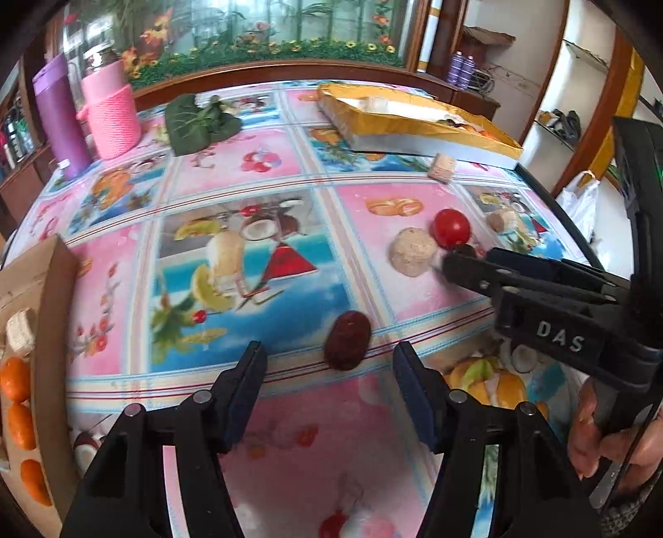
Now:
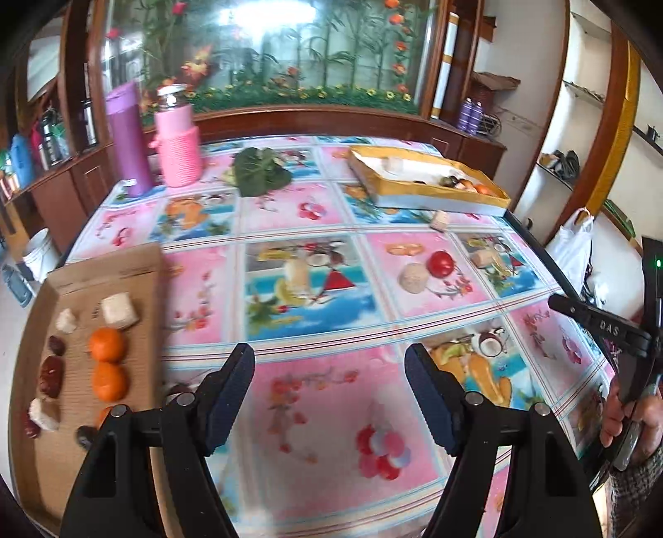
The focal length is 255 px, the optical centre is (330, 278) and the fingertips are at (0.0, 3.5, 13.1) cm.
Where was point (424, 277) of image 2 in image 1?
[428, 249]
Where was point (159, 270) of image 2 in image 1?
[51, 273]
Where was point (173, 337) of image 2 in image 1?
[75, 365]
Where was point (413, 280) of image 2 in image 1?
[409, 255]
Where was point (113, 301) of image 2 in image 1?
[15, 323]
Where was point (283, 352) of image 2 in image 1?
[195, 393]
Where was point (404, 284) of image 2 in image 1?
[397, 261]
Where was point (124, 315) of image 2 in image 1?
[24, 340]
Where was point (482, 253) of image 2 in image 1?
[502, 213]
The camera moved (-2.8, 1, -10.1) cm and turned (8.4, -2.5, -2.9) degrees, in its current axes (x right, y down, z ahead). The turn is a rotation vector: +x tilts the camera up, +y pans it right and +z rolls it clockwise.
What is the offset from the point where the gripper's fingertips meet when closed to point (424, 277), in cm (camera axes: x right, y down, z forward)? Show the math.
Same point in image 1: (428, 249)
Lens distortion: too large to triangulate
Estimated depth ≈ 24.8 cm
Right of the camera ≈ 9.7 cm
Down from the camera ≈ -0.1 cm
Offset = (right, down, depth) − fingertips = (9.7, -0.1, 24.8) − (0.0, 3.5, 13.1) = (9.7, -3.6, 11.7) cm
Is that point where the fingertips would close? no
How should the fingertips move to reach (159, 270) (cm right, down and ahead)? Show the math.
Same point in image 1: (51, 273)
Lens distortion: too large to triangulate
Estimated depth ≈ 20.7 cm
Right of the camera ≈ -16.6 cm
Down from the camera ≈ -0.8 cm
Offset = (right, down, depth) − fingertips = (-16.6, -0.8, 20.7) − (0.0, 3.5, 13.1) = (-16.6, -4.3, 7.6) cm
Is that point where the fingertips would close? no
